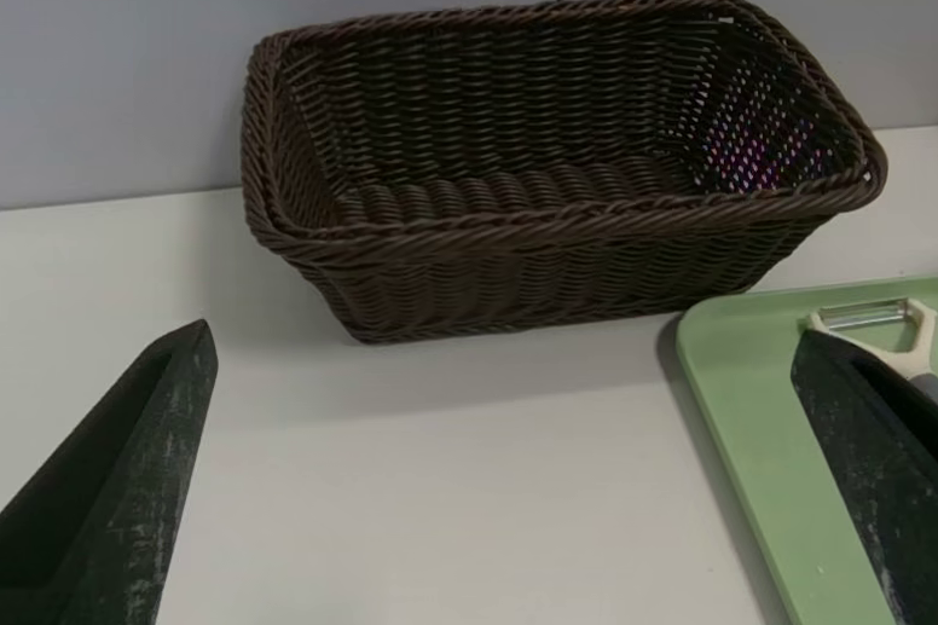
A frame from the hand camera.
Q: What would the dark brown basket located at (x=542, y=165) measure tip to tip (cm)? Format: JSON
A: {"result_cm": 29.5}
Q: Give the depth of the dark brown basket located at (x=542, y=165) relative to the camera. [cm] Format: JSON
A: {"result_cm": 51.3}
